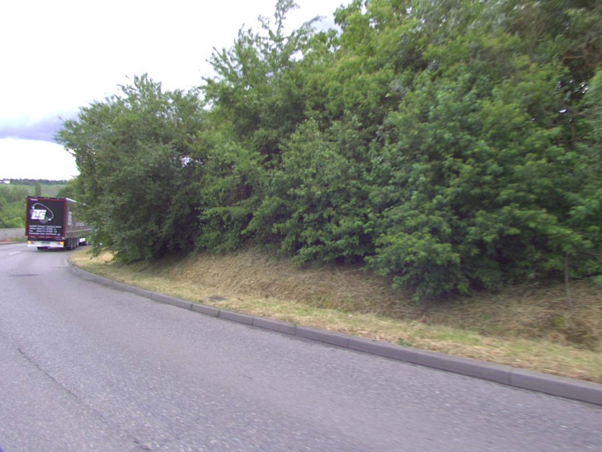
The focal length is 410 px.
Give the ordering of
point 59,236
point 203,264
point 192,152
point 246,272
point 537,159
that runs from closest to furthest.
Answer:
point 537,159
point 246,272
point 203,264
point 192,152
point 59,236

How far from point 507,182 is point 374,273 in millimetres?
2940

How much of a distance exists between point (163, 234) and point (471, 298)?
9.01 m

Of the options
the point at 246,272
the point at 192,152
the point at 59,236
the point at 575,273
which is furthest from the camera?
the point at 59,236

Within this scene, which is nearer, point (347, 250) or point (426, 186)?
point (426, 186)

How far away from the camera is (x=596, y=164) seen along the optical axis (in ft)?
21.8

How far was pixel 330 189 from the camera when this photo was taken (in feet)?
25.8

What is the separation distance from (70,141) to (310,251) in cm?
944

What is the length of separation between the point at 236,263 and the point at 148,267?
5.14 meters

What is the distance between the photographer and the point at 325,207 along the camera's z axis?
849 cm

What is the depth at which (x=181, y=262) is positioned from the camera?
13.2m

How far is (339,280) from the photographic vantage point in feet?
26.7

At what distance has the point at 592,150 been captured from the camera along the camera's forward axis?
19.4 ft

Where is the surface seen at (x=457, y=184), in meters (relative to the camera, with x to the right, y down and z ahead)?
(2.40, -0.62, 6.29)

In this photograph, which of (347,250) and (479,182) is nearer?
(479,182)

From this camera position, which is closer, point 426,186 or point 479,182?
point 479,182

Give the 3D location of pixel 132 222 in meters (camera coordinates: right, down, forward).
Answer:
(-5.21, -0.10, 12.43)

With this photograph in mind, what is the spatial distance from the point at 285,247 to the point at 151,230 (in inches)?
185

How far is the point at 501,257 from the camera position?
22.0ft

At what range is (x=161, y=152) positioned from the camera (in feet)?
38.7

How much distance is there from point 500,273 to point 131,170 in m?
9.77

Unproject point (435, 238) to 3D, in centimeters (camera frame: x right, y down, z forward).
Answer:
(189, 17, 577)

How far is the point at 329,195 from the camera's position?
8445 millimetres
